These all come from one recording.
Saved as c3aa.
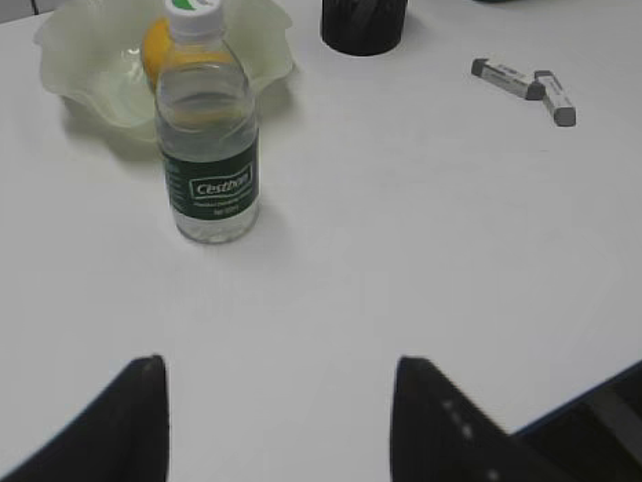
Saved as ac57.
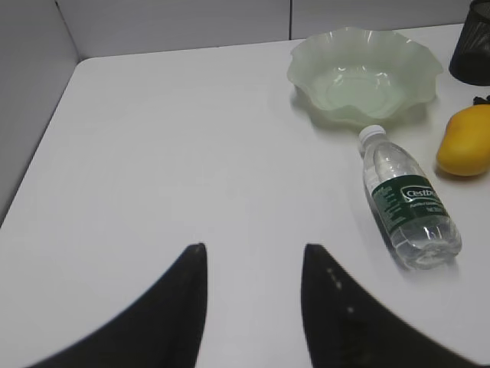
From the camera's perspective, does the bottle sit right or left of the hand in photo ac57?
Right
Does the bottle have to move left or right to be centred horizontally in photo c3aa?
Right
